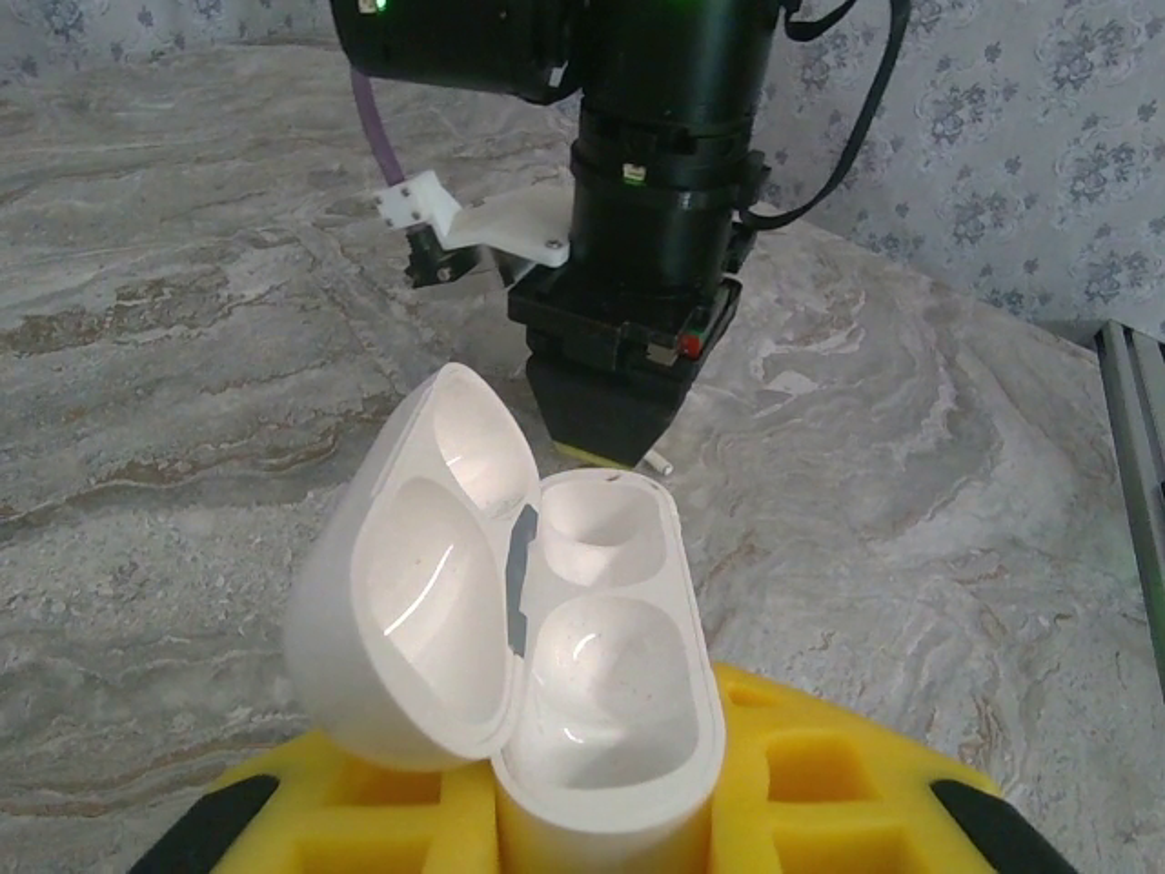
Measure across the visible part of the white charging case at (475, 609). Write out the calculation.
Real span ≈ 3.9 cm
Endpoints: (329, 520), (721, 759)
Apparent span = √((721 - 329)² + (759 - 520)²) = 459 px
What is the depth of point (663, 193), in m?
0.223
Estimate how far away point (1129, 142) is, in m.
0.528
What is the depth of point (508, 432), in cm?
10.1
